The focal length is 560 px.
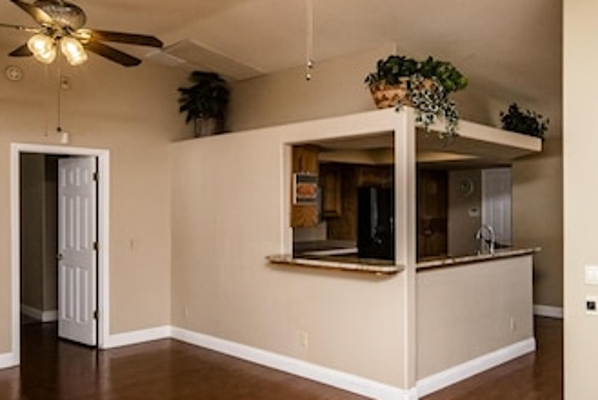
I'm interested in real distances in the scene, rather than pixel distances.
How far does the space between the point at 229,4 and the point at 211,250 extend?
8.34 feet

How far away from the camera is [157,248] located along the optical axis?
6.70 metres

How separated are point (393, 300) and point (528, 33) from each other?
2.49 m

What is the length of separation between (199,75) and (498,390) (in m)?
4.73

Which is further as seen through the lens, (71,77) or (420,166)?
(420,166)

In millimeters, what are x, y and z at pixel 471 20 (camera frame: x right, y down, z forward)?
(1411, -1444, 4487)

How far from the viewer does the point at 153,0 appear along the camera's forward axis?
4476 mm

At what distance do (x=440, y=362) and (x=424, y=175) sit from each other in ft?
14.3

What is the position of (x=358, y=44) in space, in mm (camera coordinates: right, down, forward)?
(573, -1403, 5185)

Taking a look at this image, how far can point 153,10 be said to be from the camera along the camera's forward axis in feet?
15.4

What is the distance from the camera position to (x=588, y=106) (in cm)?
300

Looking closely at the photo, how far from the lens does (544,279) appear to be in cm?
740

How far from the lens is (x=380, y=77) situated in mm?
4157

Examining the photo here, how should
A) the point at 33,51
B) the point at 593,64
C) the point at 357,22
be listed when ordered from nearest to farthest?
1. the point at 593,64
2. the point at 33,51
3. the point at 357,22

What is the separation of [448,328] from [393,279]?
2.57 ft

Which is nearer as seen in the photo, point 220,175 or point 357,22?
point 357,22

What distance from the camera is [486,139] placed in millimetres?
4670

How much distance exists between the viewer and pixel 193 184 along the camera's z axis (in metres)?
6.41

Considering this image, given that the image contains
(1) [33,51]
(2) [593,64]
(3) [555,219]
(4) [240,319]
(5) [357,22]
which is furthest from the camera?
(3) [555,219]

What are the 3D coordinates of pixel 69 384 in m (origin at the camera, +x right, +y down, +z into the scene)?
(-1.92, 1.60, 5.07)

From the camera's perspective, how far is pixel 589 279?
2.96m

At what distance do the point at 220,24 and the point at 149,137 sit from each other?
1.98 meters
